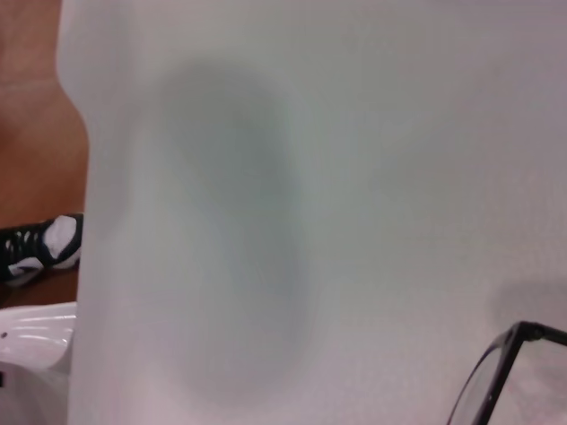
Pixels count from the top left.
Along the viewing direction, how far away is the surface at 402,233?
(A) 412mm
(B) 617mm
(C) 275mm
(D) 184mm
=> C
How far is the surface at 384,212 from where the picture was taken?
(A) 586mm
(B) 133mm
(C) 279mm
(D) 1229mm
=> C
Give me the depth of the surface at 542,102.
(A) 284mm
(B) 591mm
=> A
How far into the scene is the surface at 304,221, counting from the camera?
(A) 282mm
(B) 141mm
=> A
